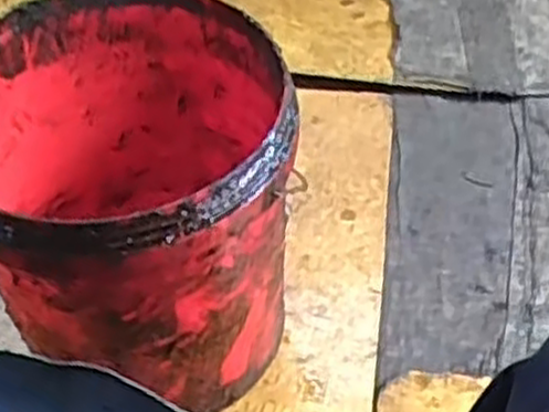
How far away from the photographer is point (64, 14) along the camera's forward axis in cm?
84.1

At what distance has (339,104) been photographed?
110.0cm

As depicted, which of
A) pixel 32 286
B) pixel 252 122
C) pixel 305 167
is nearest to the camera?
pixel 32 286

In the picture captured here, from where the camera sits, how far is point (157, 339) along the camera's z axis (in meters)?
0.75

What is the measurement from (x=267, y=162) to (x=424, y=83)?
0.48 m

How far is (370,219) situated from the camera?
101.2 cm

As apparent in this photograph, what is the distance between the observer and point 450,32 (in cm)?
114.9

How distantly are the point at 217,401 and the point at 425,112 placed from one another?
46.4cm

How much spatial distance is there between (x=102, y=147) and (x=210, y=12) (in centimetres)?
20.4

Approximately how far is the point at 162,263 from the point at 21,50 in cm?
30.1

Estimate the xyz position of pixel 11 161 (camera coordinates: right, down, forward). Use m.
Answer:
(-0.258, -0.044, 0.881)

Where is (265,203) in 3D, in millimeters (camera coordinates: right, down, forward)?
(-7, -2, 693)

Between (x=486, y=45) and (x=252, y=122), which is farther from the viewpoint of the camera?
(x=486, y=45)

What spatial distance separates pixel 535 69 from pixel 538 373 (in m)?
0.77

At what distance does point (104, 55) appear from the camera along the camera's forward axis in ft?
2.88

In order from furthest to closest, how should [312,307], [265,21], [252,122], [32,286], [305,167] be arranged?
[265,21], [305,167], [312,307], [252,122], [32,286]

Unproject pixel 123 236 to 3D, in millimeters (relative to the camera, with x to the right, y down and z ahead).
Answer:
(-109, 22, 640)

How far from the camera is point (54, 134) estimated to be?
2.968 feet

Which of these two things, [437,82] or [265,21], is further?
[265,21]

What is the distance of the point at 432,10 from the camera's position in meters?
1.18

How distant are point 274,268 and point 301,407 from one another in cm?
16.1

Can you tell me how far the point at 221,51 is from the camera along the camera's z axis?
2.745 feet
